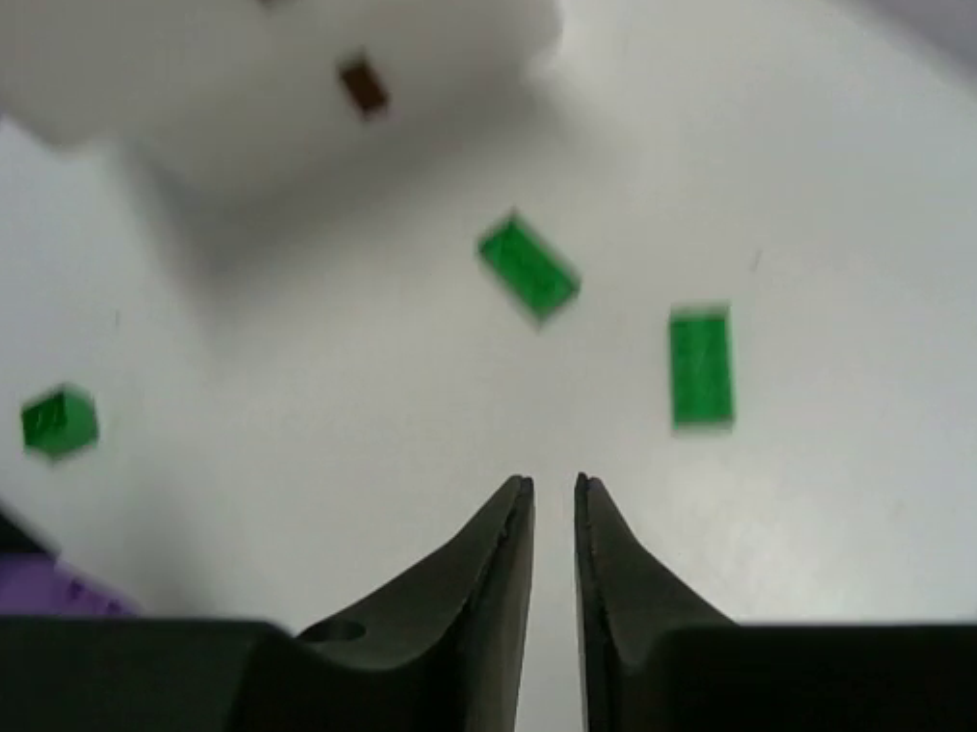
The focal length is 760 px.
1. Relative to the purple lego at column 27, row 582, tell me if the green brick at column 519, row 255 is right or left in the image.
Right
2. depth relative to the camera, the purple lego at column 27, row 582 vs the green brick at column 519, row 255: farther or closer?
Closer
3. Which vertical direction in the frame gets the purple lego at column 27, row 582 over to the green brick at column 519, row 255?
Up
